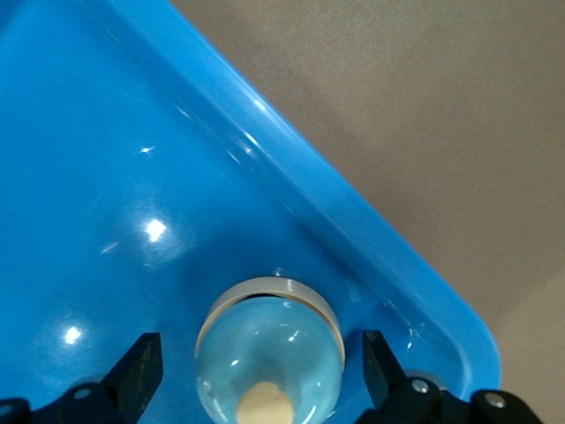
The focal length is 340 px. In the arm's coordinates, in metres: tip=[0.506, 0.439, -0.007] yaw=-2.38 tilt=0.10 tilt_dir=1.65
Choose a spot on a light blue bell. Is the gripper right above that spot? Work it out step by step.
Light blue bell: pixel (269, 357)
Going straight down, the gripper lands at: (261, 337)
Offset right in the image ≈ 0.008 m
Offset up in the image ≈ 0.016 m (measured in the arm's xy plane; from this camera angle, the point appears below the landing spot)
Image right, in the arm's axes = (cos(yaw), sin(yaw)) = (cos(-2.38), sin(-2.38)) = (-0.724, -0.690)
Image up, in the arm's axes = (-sin(yaw), cos(yaw)) = (0.690, -0.724)
Move = offset right × image right + offset up × image up = 0.008 × (-0.724, -0.690) + 0.016 × (0.690, -0.724) = (0.005, -0.017) m
New position = tip + move = (0.506, 0.439) + (0.005, -0.017) = (0.511, 0.422) m
Length of the move = √(0.005² + (-0.017)²) = 0.018 m
Lined up (within 0.02 m)? 0.018 < 0.02, so yes
